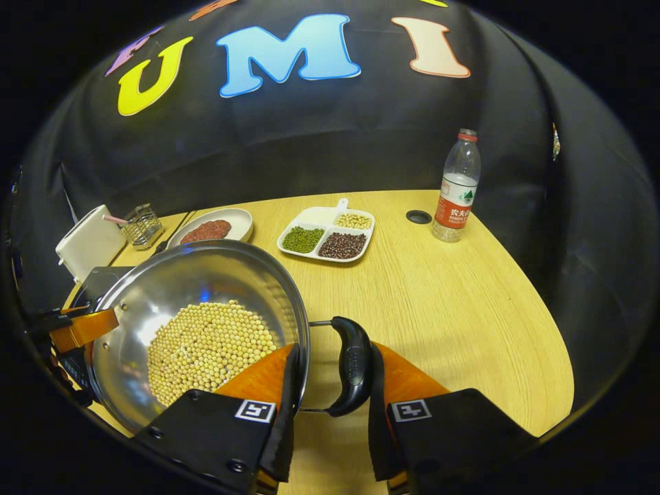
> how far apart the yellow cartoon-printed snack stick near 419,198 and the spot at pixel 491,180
No yellow cartoon-printed snack stick in view
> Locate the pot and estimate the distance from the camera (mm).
193,275, 229 millimeters
